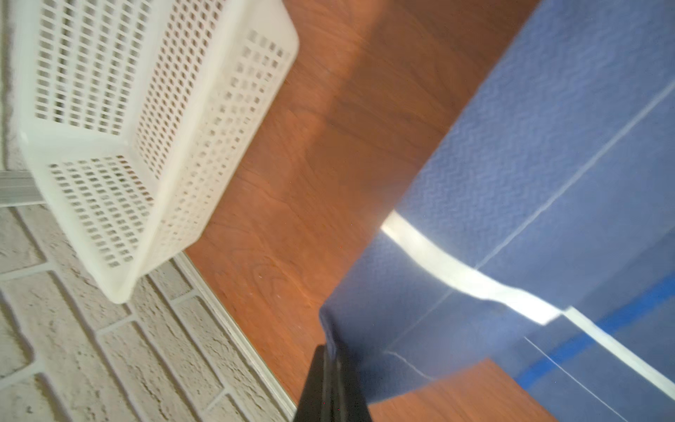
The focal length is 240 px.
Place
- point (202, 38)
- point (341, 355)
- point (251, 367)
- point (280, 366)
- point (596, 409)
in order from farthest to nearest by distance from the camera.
point (251, 367) > point (280, 366) > point (202, 38) > point (596, 409) > point (341, 355)

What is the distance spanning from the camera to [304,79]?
0.751 feet

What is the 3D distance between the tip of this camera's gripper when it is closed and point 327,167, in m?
0.167

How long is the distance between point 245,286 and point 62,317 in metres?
0.242

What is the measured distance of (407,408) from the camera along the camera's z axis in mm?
240

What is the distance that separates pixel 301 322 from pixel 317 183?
0.160 meters

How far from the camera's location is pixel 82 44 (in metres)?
0.250

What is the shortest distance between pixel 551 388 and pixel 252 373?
0.362 meters

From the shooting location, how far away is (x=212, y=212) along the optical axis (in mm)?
309

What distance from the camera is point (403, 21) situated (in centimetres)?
18.5

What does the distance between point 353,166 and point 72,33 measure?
1.042 feet

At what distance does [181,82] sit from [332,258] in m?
0.275

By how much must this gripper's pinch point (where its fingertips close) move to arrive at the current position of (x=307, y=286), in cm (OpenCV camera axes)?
(-3.2, 3.0, 17.7)

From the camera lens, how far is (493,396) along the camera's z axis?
0.201 m

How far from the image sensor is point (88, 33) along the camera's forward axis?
9.88 inches

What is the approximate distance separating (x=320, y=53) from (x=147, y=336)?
0.433 meters

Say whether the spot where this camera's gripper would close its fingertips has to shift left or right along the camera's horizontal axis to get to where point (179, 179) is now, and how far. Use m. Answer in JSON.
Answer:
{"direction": "left", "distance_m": 0.130}

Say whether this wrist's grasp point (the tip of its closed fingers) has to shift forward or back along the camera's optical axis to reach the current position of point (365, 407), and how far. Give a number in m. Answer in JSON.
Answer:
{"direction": "back", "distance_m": 0.035}

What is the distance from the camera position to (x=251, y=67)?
182 millimetres

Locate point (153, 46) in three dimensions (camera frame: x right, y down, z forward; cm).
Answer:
(-22.3, -19.1, 29.0)

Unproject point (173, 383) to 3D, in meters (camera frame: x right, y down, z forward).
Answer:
(-0.231, 0.230, 0.338)

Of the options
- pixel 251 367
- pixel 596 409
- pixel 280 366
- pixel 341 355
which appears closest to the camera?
pixel 341 355

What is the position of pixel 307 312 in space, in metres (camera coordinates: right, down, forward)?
(-0.031, 0.110, 0.278)

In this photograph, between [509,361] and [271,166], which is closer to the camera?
[509,361]

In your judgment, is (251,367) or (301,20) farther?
(251,367)

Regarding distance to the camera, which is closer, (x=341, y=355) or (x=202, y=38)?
(x=341, y=355)

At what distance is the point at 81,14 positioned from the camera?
0.237 m
